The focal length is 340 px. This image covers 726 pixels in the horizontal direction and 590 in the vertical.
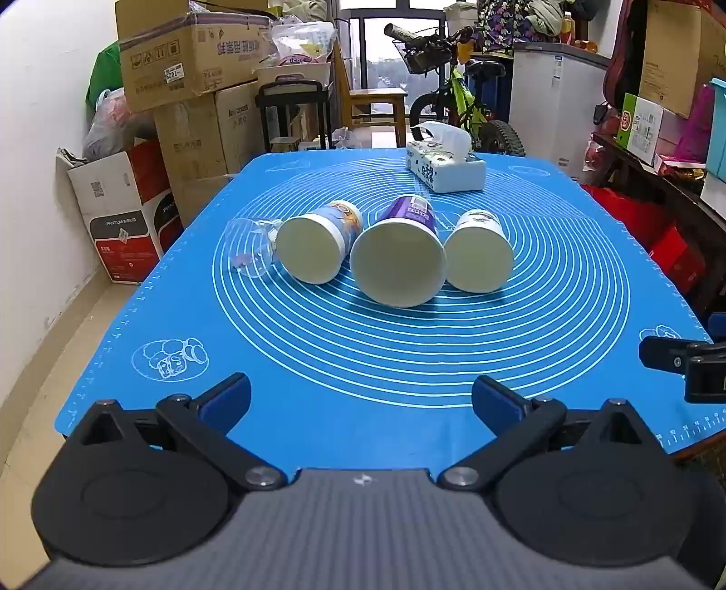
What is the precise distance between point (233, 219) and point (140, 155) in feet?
2.22

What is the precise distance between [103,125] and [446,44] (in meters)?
1.40

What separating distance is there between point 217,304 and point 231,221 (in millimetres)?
180

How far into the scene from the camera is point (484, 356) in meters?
0.25

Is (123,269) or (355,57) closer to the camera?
(123,269)

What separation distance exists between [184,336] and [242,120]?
2.670 feet

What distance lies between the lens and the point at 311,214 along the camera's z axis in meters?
0.30

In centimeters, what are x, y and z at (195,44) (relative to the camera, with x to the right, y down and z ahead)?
(-39.4, -58.9, 55.1)

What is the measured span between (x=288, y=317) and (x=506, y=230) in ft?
0.95

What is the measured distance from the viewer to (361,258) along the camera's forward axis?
0.28 m

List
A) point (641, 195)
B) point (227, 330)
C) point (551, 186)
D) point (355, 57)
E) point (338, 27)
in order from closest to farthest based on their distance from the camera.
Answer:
1. point (227, 330)
2. point (551, 186)
3. point (641, 195)
4. point (338, 27)
5. point (355, 57)

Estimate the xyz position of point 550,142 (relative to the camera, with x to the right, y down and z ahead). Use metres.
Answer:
(0.855, -0.706, 1.268)

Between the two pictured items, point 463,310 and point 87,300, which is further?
point 87,300

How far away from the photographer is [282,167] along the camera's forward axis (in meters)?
0.62

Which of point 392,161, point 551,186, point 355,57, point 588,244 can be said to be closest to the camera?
point 588,244

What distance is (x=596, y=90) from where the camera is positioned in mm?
996

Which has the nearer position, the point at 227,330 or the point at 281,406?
the point at 281,406

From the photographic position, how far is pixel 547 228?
1.340ft

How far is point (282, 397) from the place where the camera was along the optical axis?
231 mm

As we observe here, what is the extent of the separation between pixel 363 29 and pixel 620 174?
2.51 m

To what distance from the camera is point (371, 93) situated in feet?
5.56

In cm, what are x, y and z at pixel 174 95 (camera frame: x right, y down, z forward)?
(-47.3, -50.1, 63.4)

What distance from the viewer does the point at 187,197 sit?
91.6cm
